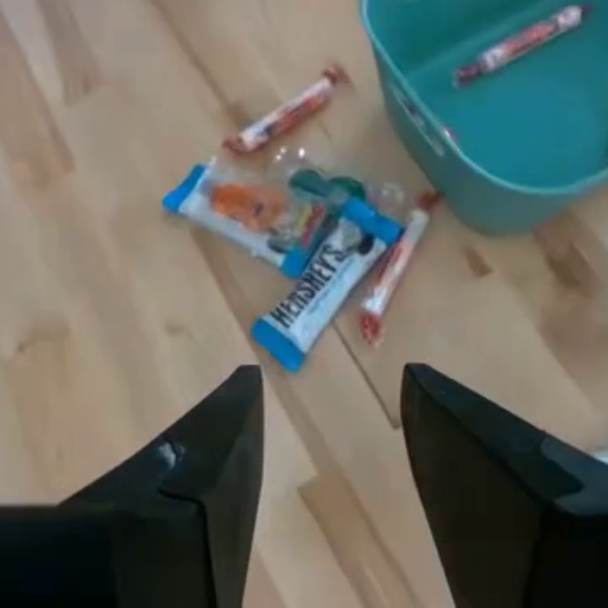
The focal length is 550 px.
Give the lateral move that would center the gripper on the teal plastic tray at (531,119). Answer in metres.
0.121m to the right
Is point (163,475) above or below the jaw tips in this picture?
below
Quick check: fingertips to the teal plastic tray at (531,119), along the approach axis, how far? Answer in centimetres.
22.7cm
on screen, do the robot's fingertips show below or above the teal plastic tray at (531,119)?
below
